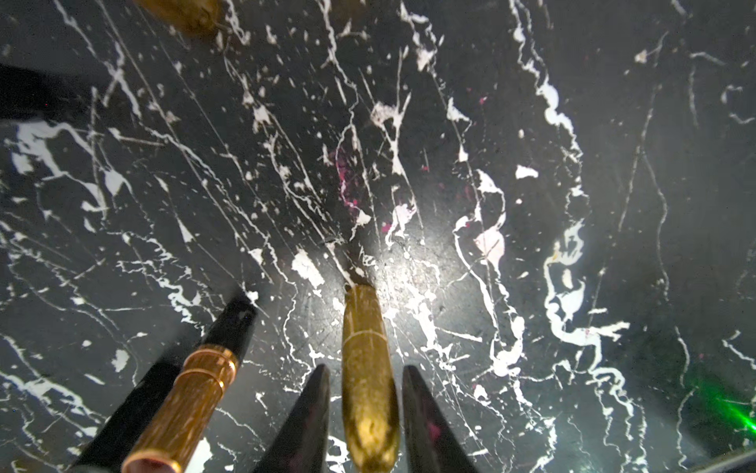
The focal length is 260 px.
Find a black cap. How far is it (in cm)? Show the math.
Position in the image: (229, 334)
Edge pixels: (224, 346), (249, 300)
Apparent size = sqrt((249 - 224)**2 + (346 - 300)**2) = 52 px
Physical size ~ 2.5 cm
Distance = focal length * physical size / apparent size = 260 * 2.5 / 52 = 12.5 cm
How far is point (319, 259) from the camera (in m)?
0.13
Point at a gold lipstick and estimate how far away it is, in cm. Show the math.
Position in the image: (368, 390)
Edge pixels: (342, 381), (392, 376)
Apparent size = sqrt((392 - 342)**2 + (381 - 376)**2) = 50 px
Physical size ~ 1.8 cm
Distance = focal length * physical size / apparent size = 260 * 1.8 / 50 = 9.4 cm
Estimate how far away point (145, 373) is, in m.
0.14
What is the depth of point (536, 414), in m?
0.17
